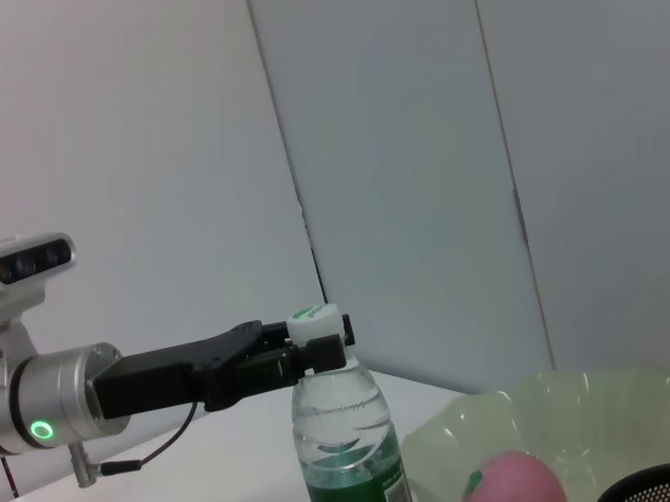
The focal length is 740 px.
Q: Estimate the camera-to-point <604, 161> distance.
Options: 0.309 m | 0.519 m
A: 0.519 m
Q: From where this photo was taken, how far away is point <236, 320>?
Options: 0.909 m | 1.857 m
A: 0.909 m
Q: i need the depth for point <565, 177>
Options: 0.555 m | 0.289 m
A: 0.555 m
